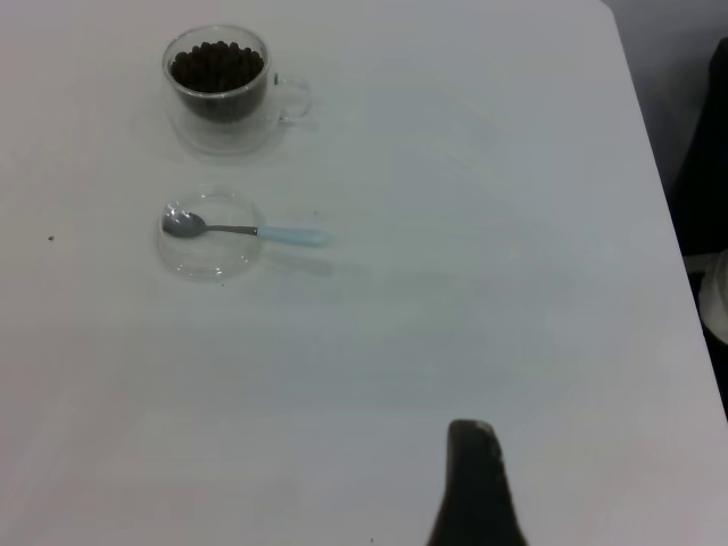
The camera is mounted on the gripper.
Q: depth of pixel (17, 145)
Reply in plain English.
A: The camera is separated from pixel (17, 145) by 24.1 inches.
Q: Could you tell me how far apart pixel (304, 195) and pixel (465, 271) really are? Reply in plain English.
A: Pixel (465, 271) lies at a distance from pixel (304, 195) of about 6.0 inches.
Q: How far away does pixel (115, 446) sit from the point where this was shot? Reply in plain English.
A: Measured from the camera, pixel (115, 446) is 18.6 inches away.
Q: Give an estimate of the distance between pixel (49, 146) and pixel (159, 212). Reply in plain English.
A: The distance separating pixel (49, 146) and pixel (159, 212) is roughly 5.0 inches.
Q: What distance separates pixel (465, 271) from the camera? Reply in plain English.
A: Seen from the camera, pixel (465, 271) lies at a depth of 21.8 inches.
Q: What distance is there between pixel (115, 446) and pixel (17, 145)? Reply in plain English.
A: A string stretched from pixel (115, 446) to pixel (17, 145) would measure 11.8 inches.
